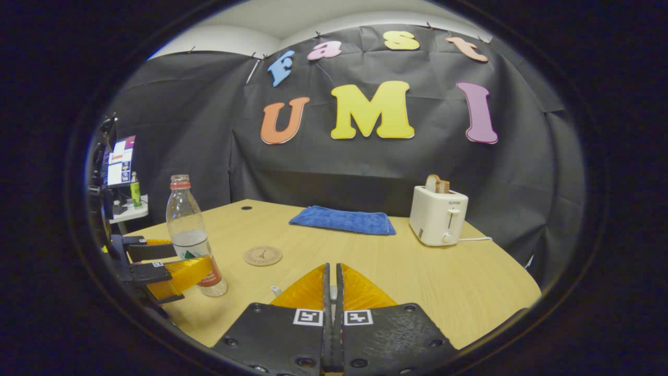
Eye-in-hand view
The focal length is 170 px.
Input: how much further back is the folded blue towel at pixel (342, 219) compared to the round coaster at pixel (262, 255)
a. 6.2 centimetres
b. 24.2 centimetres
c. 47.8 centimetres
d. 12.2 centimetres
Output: b
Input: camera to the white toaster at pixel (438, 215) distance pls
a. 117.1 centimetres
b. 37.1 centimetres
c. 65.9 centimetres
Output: b
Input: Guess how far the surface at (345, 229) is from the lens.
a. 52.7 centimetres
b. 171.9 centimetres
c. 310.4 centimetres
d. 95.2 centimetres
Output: a
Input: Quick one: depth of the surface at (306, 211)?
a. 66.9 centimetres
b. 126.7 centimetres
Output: a
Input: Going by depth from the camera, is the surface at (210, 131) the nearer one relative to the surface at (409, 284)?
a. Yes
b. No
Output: b
